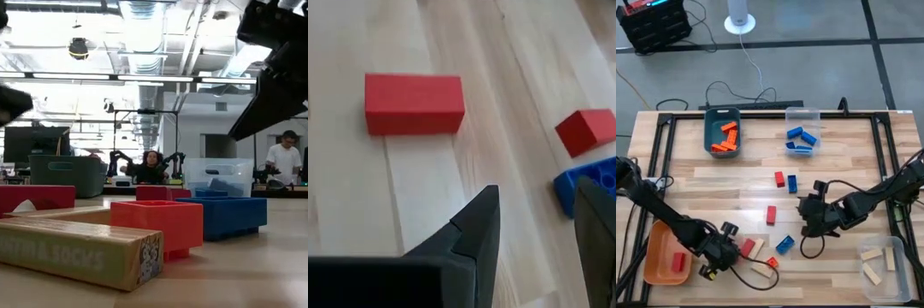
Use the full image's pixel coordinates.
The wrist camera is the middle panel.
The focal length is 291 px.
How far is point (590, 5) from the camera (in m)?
0.33
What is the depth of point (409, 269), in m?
0.04
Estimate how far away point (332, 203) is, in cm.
17.0
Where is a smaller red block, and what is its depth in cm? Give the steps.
Pixel: (589, 132)
Edges: (581, 110), (596, 147)
Apparent size = √((596 - 581)² + (147 - 110)²) = 40 px
Actual size ≈ 3.1 cm
Distance from the camera = focal length × actual size / apparent size = 291 × 3.1 / 40 = 22.6 cm
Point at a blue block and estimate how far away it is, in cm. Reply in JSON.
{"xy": [605, 180], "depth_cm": 21.1}
